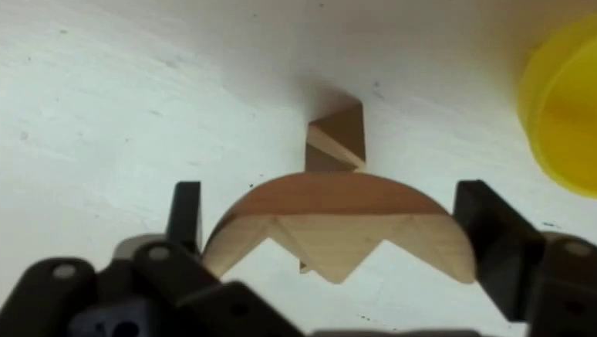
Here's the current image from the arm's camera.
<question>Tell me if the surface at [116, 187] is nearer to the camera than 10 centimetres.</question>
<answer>nope</answer>
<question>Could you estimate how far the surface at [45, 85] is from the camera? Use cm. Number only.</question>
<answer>21.0</answer>
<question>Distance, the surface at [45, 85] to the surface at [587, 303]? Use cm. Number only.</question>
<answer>18.9</answer>
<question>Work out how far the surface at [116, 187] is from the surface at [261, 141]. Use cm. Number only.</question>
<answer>6.6</answer>
